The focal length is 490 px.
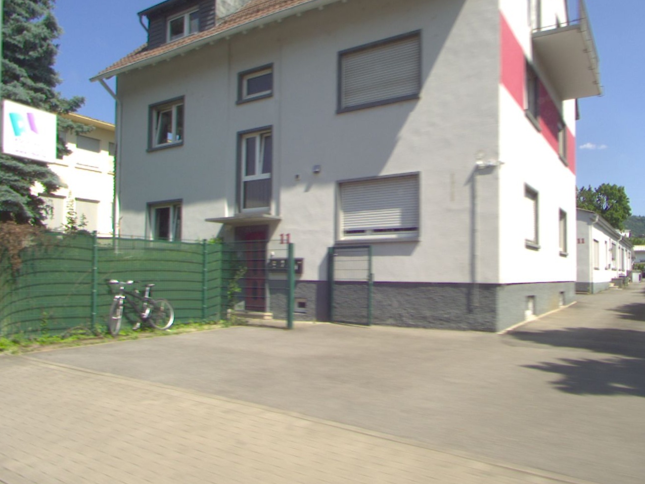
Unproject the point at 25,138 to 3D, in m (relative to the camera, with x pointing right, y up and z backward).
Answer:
(-4.66, 1.56, -8.11)

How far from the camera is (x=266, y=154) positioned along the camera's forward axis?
44.6 feet

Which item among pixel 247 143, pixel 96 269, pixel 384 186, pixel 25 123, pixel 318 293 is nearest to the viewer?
pixel 25 123

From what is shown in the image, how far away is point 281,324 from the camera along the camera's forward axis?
11110 mm

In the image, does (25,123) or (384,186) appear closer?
(25,123)

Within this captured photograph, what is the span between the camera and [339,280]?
37.6 feet

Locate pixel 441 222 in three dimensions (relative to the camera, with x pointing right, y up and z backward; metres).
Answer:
(2.51, 0.39, -10.07)

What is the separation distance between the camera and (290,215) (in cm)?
1249

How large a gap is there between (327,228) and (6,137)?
641cm

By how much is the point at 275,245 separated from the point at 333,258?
6.33 ft

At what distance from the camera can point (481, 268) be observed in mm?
9507

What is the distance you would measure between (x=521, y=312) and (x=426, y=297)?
90.8 inches

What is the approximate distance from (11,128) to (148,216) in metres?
8.08

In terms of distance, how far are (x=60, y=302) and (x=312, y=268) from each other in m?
5.32

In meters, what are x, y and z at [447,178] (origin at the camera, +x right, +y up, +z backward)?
(2.63, 1.28, -10.03)

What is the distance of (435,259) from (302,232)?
3.59m

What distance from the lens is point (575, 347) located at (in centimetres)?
789

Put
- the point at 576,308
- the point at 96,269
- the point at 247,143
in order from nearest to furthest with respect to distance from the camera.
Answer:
the point at 96,269 < the point at 247,143 < the point at 576,308

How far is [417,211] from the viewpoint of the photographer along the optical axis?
34.6 feet

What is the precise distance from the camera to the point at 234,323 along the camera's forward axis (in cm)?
1139

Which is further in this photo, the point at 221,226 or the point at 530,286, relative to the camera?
the point at 221,226

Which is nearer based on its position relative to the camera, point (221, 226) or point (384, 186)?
point (384, 186)

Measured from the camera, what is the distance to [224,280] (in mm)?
11628
